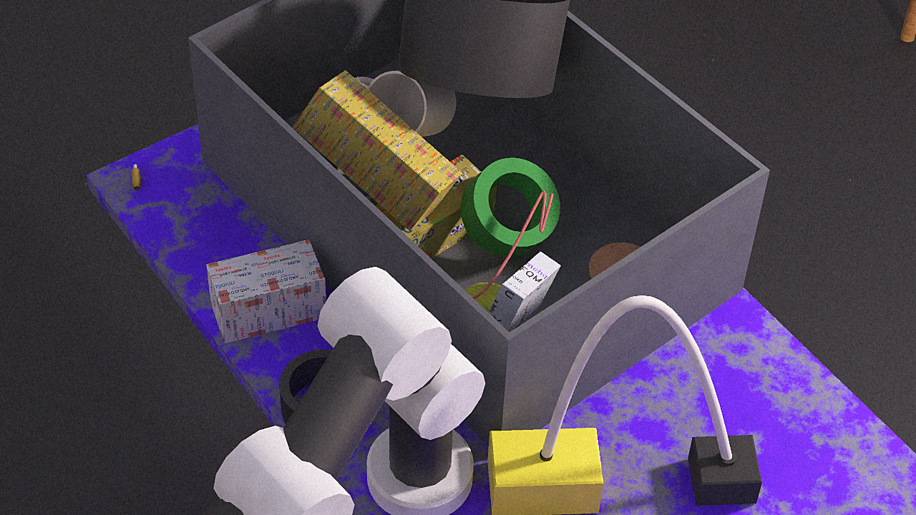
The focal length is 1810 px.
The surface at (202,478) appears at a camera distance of 9.4 feet.
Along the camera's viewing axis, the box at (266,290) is 7.0 feet out.
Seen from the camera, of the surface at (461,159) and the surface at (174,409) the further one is the surface at (174,409).
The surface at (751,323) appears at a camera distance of 7.3 feet.
